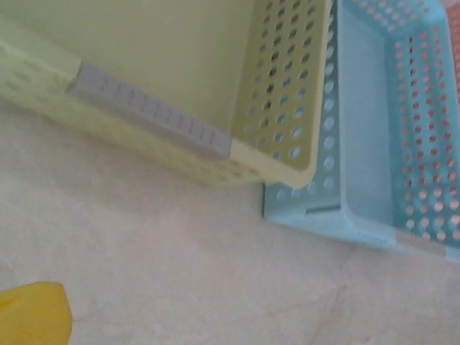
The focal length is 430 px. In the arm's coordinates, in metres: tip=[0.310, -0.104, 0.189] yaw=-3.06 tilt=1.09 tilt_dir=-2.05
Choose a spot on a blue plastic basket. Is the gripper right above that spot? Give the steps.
Blue plastic basket: pixel (388, 188)
Going straight down, the gripper lands at: (12, 313)
Offset right in the picture: about 0.348 m
Offset up in the picture: about 0.129 m
Picture right, in the arm's axes = (cos(yaw), sin(yaw)) = (cos(-3.06), sin(-3.06)) = (-0.997, -0.082)
Picture up, in the arm's axes = (-sin(yaw), cos(yaw)) = (0.082, -0.997)
Move = offset right * picture right + offset up * picture up = 0.348 * (-0.997, -0.082) + 0.129 * (0.082, -0.997) = (-0.336, -0.157) m
Target = tip + move = (0.310, -0.104) + (-0.336, -0.157) = (-0.026, -0.261) m
Distance to move = sqrt((-0.336)^2 + (-0.157)^2) = 0.371 m
Lined up (within 0.02 m)? 0.371 >= 0.02, so no
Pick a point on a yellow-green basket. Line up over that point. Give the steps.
Yellow-green basket: pixel (146, 11)
Going straight down, the gripper lands at: (12, 313)
Offset right in the picture: about 0.042 m
Offset up in the picture: about 0.195 m
Picture right, in the arm's axes = (cos(yaw), sin(yaw)) = (cos(-3.06), sin(-3.06)) = (-0.997, -0.082)
Picture up, in the arm's axes = (-sin(yaw), cos(yaw)) = (0.082, -0.997)
Move = offset right * picture right + offset up * picture up = 0.042 * (-0.997, -0.082) + 0.195 * (0.082, -0.997) = (-0.026, -0.198) m
Target = tip + move = (0.310, -0.104) + (-0.026, -0.198) = (0.284, -0.302) m
Distance to move = sqrt((-0.026)^2 + (-0.198)^2) = 0.200 m
Already lined up (within 0.02 m)? 0.200 >= 0.02, so no
